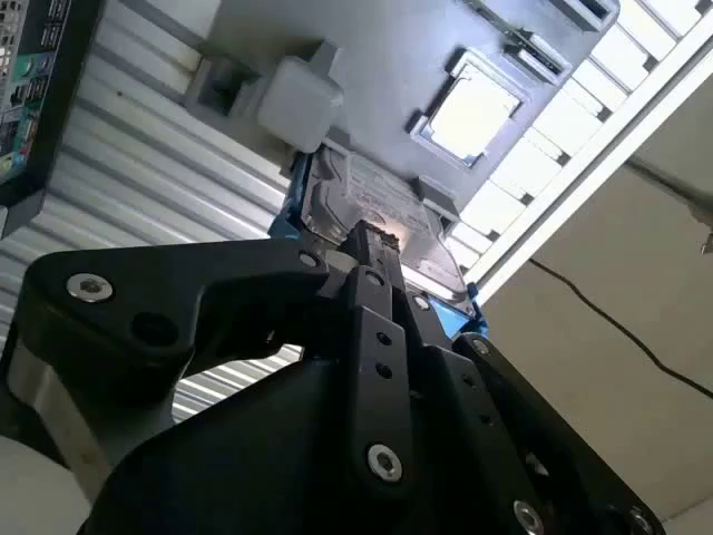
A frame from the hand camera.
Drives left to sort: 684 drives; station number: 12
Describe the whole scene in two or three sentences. A black mechanical gripper with silver screws reaches toward what looks like a hard drive with blue parts at its edges. Behind it are a grey panel and a ridged silver surface, with part of a computer's port panel at the upper left. A thin dark line, like a cord, runs across the plain beige area on the right.
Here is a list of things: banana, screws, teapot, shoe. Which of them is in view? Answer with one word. Screws
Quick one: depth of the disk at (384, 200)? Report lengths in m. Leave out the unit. 0.260
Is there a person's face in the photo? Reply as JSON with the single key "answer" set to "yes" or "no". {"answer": "no"}
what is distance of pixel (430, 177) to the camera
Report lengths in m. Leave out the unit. 0.331
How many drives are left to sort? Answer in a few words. 684 drives
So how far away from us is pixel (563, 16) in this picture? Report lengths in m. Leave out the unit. 0.274
